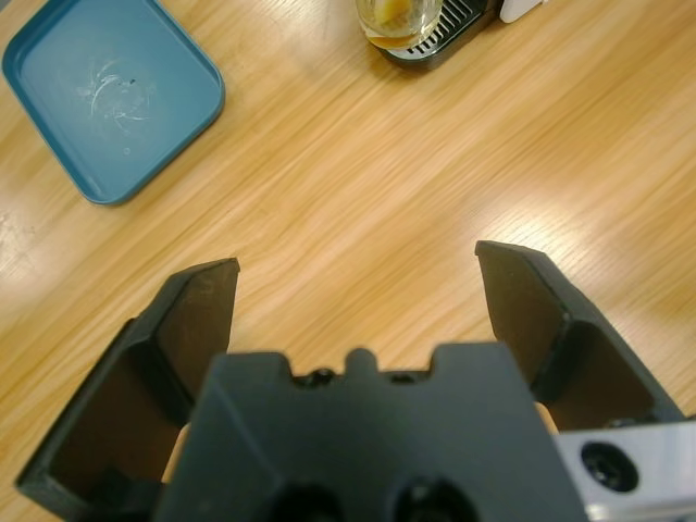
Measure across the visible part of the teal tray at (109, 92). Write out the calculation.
True size ≈ 17.2 cm
Edges: (45, 140), (175, 21)
Apparent size = √((175 − 45)² + (140 − 21)²) = 176 px
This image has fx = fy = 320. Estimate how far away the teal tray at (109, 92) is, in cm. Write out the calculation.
Depth = focal length × true size ÷ apparent size = 320 × 17.2 ÷ 176 = 31.3 cm
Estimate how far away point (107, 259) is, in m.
0.299
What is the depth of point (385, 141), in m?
0.275
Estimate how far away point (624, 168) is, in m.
0.251
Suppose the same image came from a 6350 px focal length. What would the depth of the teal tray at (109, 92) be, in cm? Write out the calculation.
Depth = focal length × true size ÷ apparent size = 6350 × 17.2 ÷ 176 = 620.6 cm
